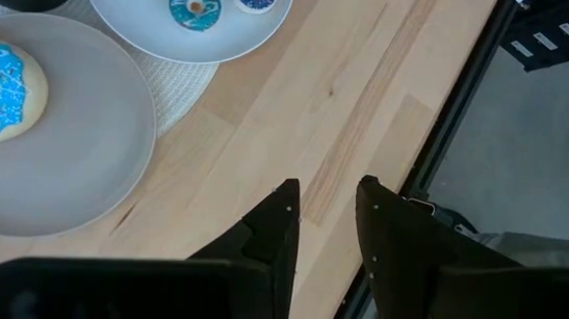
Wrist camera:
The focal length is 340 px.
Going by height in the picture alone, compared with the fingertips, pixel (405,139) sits higher.
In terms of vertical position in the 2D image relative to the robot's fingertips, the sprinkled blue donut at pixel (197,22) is further up.
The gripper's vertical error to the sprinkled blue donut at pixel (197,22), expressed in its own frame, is 5 cm up.
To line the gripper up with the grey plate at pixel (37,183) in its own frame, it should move 23 cm left and 8 cm down.
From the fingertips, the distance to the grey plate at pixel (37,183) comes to 29 cm.
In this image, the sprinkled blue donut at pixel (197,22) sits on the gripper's left.
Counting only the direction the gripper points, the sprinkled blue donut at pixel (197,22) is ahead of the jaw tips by 23 cm.
